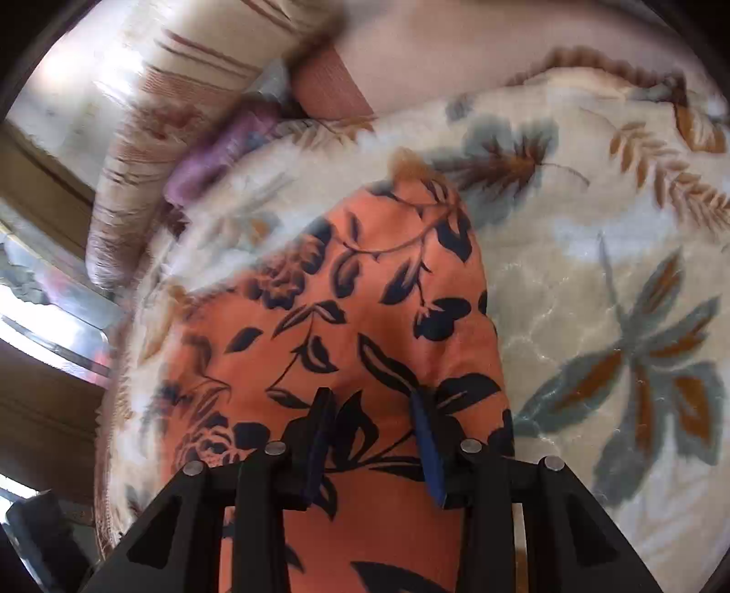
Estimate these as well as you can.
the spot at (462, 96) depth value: 228mm
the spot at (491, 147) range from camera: 184mm
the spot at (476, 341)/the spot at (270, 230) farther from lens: The spot at (270, 230)
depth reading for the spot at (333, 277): 139mm
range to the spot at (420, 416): 87mm
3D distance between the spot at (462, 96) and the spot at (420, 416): 330mm
